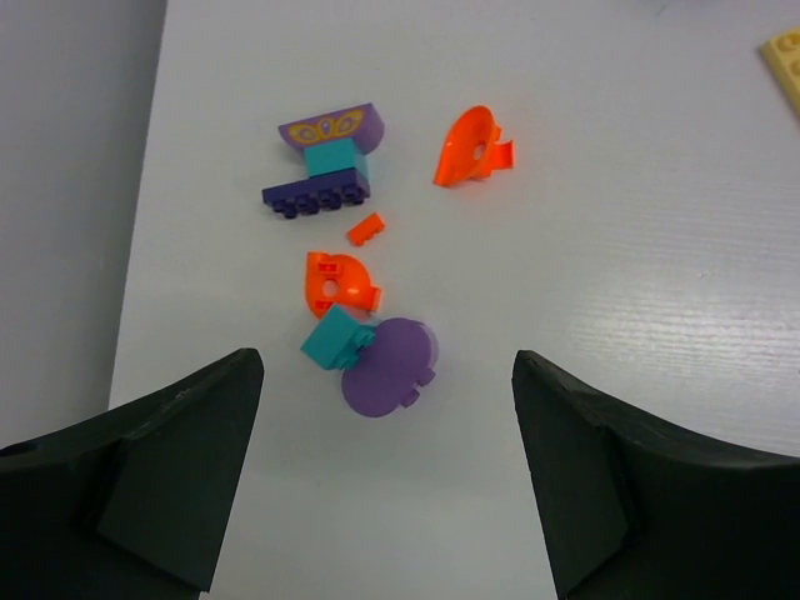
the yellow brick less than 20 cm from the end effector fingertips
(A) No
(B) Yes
A
